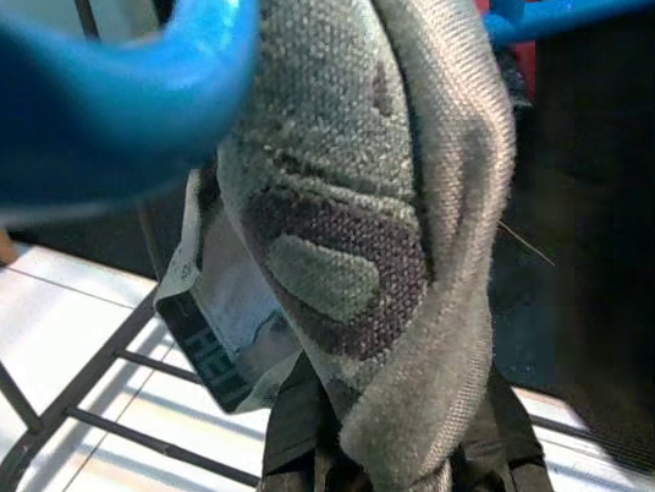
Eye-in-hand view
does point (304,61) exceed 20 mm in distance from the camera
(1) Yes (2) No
1

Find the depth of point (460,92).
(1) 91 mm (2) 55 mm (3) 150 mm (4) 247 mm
2

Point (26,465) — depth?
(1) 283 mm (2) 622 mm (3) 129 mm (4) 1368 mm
2

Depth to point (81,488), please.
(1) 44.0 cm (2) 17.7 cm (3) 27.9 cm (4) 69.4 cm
4

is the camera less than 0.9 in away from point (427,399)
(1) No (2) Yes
1

